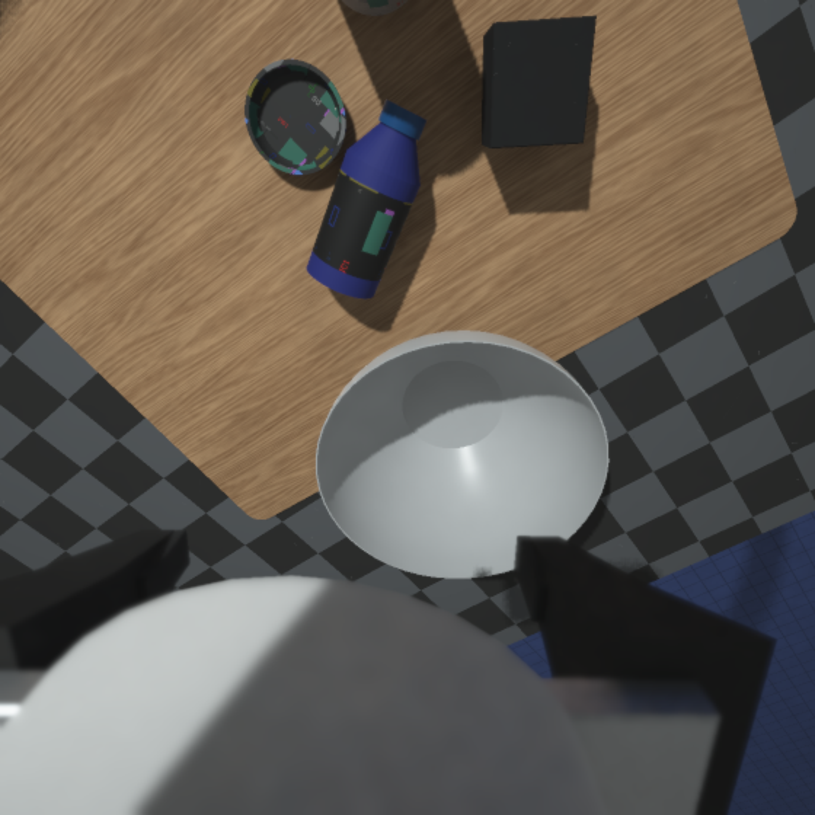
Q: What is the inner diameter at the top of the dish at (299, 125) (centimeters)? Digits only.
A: 6
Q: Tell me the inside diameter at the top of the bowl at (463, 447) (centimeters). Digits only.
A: 21
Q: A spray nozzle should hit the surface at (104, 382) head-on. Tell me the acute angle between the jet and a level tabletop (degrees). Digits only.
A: 85
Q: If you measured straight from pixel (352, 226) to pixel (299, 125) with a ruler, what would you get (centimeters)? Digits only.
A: 9
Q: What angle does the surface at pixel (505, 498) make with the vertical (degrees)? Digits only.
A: 34
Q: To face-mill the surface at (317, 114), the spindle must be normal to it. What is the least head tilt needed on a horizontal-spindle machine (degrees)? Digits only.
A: 90
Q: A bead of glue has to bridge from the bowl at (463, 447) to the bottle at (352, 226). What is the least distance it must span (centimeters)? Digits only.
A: 4
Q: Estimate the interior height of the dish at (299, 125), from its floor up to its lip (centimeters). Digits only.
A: 1
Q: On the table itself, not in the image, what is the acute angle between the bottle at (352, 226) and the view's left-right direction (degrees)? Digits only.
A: 66
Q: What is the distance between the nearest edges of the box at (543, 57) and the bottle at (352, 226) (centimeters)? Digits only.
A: 4
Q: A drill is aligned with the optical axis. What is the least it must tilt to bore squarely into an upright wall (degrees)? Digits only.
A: 61
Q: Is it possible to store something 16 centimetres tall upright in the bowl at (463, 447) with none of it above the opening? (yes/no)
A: no
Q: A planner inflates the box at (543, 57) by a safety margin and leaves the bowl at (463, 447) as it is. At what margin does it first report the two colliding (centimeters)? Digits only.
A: 12
